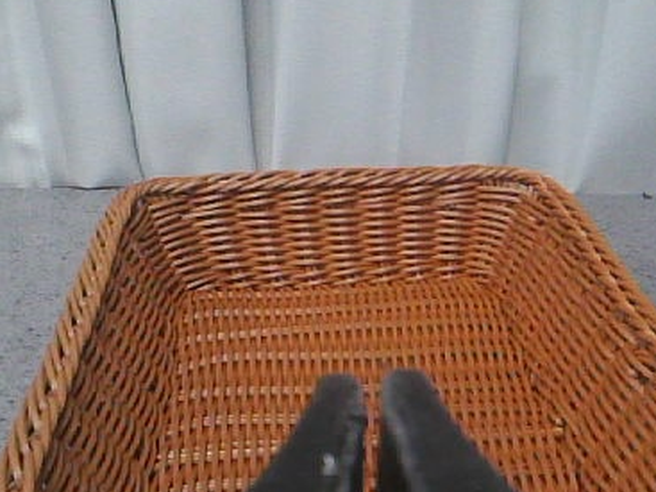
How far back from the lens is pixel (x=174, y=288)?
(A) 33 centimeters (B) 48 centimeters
B
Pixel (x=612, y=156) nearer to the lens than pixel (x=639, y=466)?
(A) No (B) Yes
A
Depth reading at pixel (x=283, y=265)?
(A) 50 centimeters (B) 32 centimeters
A
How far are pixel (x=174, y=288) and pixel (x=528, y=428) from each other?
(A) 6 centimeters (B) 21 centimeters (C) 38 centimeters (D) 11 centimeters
B
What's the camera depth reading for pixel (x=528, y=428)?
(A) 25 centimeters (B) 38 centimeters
B
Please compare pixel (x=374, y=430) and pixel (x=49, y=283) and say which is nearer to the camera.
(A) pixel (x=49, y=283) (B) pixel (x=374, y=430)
B
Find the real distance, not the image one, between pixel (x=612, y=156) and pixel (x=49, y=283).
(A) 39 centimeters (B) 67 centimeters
A
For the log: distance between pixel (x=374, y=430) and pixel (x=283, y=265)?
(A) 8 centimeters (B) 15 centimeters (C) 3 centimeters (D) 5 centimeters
B
